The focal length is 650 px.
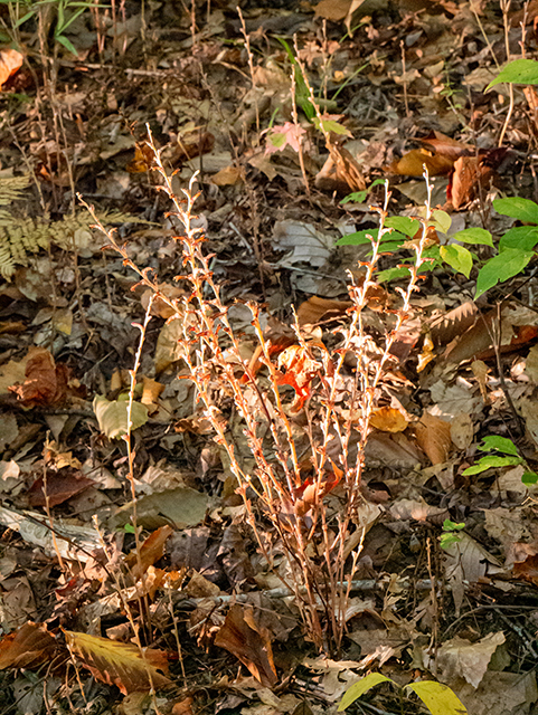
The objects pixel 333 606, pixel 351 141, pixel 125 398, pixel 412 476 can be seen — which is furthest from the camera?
pixel 351 141

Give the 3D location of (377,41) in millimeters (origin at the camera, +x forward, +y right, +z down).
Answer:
(4148, 696, -2028)

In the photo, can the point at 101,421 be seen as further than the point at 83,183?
No

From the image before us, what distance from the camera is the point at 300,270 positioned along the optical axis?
9.89 ft

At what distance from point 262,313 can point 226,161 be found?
1.20 metres

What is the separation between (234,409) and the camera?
2559mm

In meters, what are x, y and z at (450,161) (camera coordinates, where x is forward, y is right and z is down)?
(3.08, 0.86, -0.94)

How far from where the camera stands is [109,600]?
194 centimetres

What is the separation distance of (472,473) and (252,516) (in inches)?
25.3

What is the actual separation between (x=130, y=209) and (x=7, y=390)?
127cm

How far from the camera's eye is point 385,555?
2.01 metres

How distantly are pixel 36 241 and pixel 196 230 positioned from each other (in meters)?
1.74

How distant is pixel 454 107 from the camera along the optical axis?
363cm

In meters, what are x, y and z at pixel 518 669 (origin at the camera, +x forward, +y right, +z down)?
(1.65, 0.64, 0.80)

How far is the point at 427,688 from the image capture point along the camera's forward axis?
145cm

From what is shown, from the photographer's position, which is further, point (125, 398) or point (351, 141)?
point (351, 141)

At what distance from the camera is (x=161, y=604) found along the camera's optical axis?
1919mm

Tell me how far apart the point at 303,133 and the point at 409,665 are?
2453 mm

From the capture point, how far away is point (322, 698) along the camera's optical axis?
1665 mm

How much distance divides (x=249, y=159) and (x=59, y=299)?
1256 millimetres

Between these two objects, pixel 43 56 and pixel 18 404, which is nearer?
pixel 18 404

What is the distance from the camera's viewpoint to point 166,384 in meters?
2.76

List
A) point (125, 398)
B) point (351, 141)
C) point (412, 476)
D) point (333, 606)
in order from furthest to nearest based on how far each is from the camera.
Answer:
point (351, 141)
point (125, 398)
point (412, 476)
point (333, 606)
